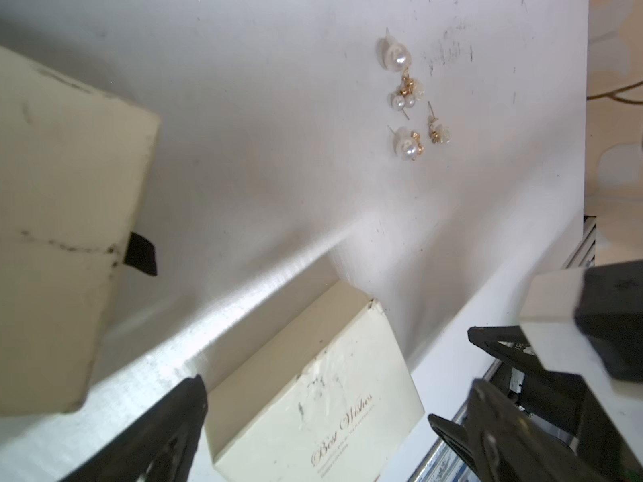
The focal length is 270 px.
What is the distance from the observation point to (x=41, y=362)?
0.07 meters

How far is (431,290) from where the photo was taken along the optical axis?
0.20 m

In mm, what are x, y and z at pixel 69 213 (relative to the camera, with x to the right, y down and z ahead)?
(-61, -6, 68)

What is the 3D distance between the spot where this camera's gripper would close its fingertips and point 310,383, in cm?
2.5

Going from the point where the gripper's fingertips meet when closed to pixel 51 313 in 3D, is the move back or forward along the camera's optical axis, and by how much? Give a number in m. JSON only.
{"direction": "back", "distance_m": 0.026}

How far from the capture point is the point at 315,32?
125 millimetres

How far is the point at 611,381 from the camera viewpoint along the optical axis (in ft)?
0.34

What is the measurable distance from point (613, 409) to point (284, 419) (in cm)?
13.5

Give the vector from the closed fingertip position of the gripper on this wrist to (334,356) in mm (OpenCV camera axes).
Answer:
(1, -1, 26)

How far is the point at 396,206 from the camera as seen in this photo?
17.0 centimetres

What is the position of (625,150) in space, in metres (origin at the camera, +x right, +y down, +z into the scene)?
(0.442, -0.124, 0.367)

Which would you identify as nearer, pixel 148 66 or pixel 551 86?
pixel 148 66

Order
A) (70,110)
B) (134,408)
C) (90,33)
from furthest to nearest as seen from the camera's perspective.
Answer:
1. (134,408)
2. (90,33)
3. (70,110)

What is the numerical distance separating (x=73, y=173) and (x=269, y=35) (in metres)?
0.09

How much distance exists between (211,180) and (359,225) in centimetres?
8.2

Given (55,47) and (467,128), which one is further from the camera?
(467,128)

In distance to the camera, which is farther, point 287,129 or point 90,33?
point 287,129

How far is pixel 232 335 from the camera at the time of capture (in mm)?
128

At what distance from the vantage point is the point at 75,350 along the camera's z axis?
73 mm

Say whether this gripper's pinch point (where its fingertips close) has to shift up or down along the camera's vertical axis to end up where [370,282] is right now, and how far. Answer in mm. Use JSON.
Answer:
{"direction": "up", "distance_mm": 25}

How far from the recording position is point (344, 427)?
13.0cm

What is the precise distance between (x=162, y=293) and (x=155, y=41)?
0.09 metres

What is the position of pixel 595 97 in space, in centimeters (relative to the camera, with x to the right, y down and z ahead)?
(39.7, -19.5, 36.7)

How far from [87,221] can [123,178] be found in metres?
0.01

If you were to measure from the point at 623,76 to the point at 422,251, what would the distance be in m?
0.42

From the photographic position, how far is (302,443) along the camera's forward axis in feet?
0.39

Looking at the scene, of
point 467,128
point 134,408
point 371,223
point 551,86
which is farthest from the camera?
point 551,86
